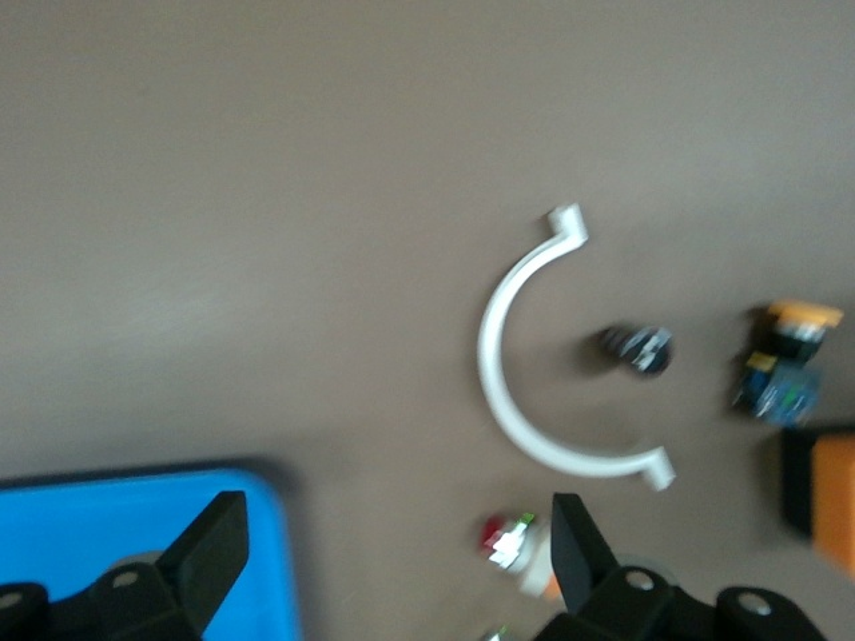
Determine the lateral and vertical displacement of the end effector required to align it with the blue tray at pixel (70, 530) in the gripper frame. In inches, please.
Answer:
It's 9.8in to the left and 4.0in down in the gripper's frame.
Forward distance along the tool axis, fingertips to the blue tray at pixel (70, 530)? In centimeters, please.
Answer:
19.4cm more.
